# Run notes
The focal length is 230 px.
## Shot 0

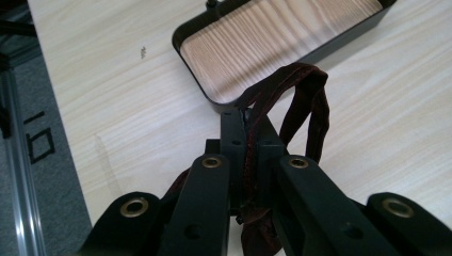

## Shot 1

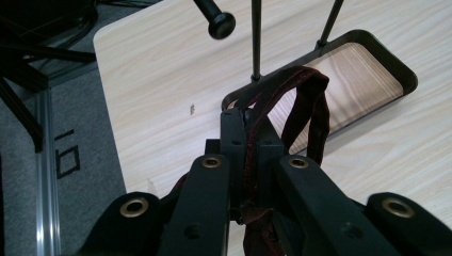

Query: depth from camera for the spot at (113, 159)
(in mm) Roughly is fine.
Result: 999
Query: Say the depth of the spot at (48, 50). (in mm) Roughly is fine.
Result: 1119
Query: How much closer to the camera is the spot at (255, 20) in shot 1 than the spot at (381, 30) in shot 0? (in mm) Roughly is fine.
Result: 43
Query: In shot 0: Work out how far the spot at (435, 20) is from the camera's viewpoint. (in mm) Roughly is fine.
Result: 226
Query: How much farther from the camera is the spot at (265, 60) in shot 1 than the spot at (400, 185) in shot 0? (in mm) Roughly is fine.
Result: 128
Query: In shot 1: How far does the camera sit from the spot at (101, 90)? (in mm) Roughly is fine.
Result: 1148
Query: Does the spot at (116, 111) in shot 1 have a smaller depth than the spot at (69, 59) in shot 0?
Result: no
